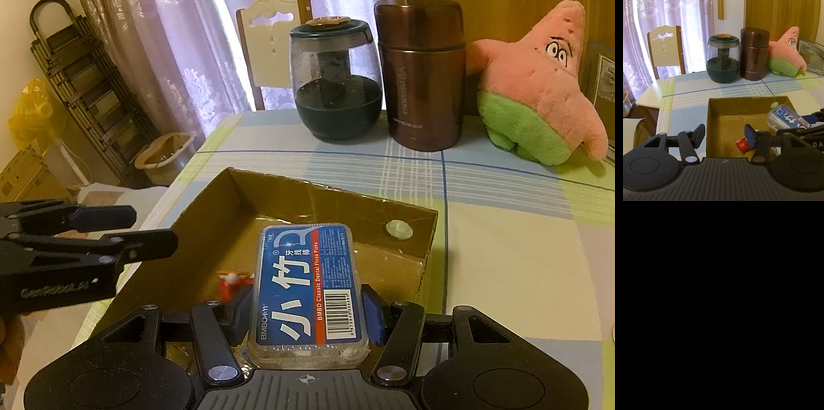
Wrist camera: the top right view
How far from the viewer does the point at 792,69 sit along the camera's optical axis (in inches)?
16.15

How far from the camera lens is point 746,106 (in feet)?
0.962

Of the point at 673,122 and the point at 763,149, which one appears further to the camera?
the point at 673,122

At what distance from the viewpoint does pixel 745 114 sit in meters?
0.312

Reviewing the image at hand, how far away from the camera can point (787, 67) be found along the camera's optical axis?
410mm

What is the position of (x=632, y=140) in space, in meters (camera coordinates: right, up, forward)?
(-0.547, -0.239, 0.499)

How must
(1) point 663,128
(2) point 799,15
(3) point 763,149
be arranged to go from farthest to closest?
(2) point 799,15 → (1) point 663,128 → (3) point 763,149

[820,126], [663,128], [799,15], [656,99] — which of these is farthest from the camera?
[656,99]

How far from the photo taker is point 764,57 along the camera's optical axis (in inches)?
15.46

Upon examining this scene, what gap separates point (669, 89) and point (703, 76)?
0.485ft

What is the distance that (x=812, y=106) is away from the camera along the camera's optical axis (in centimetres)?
32.8

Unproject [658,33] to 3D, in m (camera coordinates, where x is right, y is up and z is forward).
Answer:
(-0.585, 0.593, 0.782)

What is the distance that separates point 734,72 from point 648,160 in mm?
393

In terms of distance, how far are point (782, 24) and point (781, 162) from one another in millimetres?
564

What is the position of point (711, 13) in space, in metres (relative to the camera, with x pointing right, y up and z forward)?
(-0.126, 0.918, 0.965)

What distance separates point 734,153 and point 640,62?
1.389m

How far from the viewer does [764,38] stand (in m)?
0.341

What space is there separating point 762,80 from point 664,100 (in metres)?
0.376

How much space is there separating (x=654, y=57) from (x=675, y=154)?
1.055 m

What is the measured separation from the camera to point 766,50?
0.377 metres

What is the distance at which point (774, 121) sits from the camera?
0.612 ft
